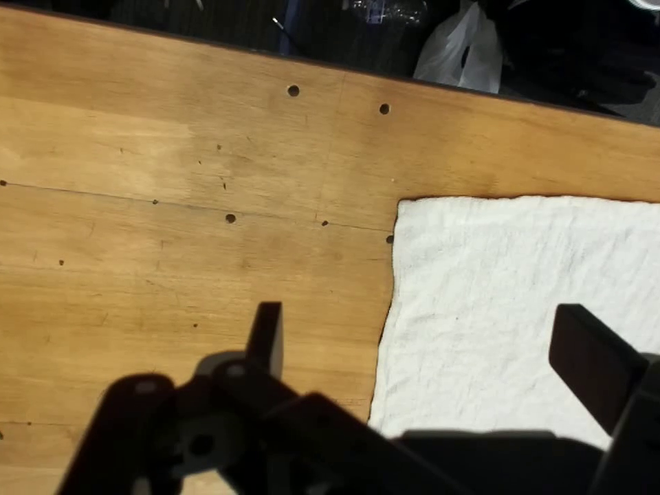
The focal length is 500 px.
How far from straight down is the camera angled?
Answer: 31 deg
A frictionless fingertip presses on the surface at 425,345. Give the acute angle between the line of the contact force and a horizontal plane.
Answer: 89 deg
